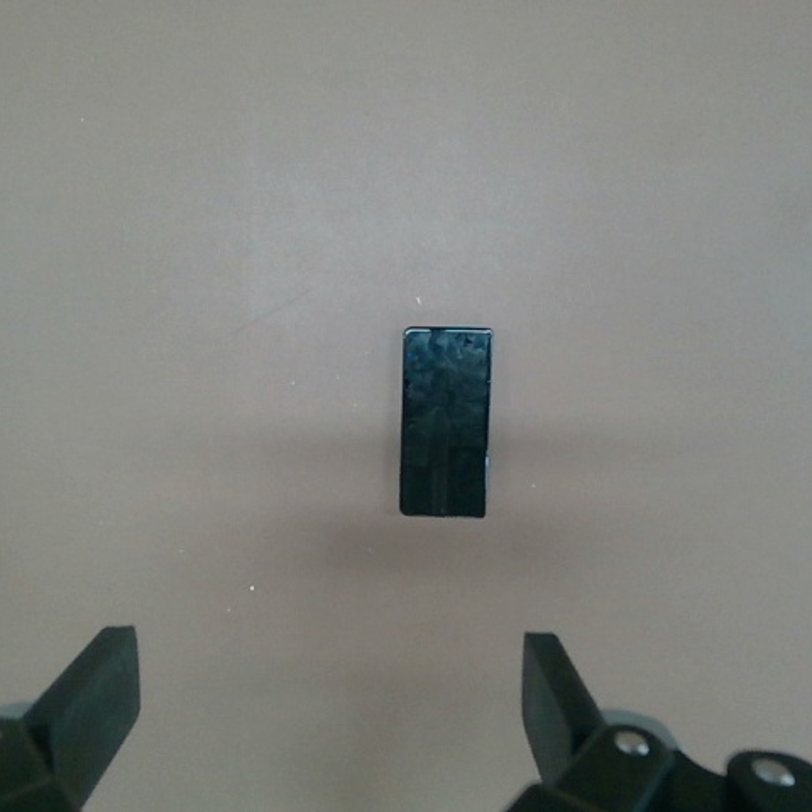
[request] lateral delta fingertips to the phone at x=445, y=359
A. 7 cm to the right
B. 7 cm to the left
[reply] A.
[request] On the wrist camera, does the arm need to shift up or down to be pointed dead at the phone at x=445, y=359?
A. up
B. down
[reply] A.
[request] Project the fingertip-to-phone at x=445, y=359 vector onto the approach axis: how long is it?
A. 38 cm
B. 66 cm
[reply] A.
